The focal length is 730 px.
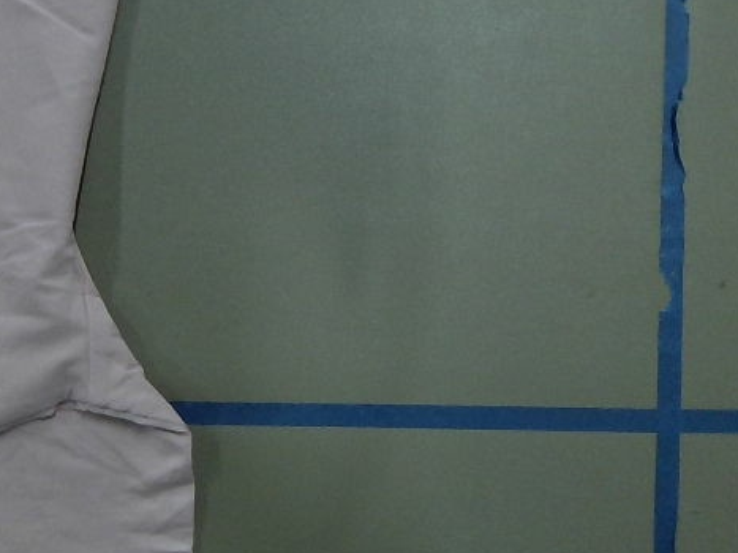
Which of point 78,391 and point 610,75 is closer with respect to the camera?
point 78,391

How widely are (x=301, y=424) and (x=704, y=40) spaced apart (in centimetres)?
23.2

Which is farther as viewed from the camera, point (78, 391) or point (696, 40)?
point (696, 40)

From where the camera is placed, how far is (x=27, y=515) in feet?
0.946

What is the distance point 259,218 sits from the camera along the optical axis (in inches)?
11.94

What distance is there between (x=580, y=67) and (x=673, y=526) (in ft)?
0.640

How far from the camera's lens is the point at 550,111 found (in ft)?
1.028

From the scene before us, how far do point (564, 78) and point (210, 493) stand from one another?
0.227 metres

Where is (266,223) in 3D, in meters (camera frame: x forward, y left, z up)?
(0.303, 0.043, 0.022)

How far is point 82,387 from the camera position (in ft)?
0.951

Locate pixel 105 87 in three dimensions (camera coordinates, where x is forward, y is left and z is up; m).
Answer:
(0.303, 0.110, 0.079)

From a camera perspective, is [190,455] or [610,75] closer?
[190,455]

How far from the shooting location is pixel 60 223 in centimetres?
29.3

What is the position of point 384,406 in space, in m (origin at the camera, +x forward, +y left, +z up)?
(0.302, -0.006, -0.054)

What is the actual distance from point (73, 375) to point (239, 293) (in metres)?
0.075

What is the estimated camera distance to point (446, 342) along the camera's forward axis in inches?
12.02

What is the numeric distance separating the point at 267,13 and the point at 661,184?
0.179m

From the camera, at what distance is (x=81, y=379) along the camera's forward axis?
290 millimetres

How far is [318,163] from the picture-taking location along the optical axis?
306mm

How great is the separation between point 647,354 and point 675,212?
0.060 metres

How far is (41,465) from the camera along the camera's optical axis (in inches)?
11.43
